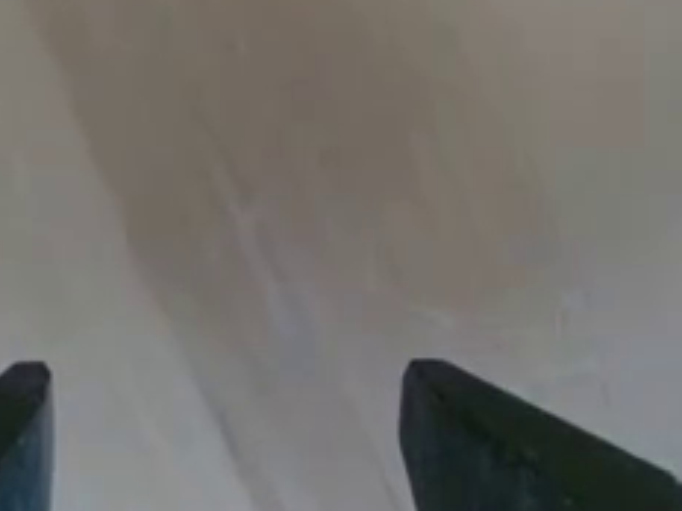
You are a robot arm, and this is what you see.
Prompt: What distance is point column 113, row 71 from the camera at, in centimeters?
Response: 10.6 centimetres

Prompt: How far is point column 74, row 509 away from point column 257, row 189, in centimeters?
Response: 5.2 centimetres

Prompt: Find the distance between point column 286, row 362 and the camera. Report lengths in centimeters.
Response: 12.2 centimetres

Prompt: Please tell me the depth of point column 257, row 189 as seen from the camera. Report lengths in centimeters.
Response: 11.3 centimetres

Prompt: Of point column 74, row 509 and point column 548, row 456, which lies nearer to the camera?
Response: point column 548, row 456

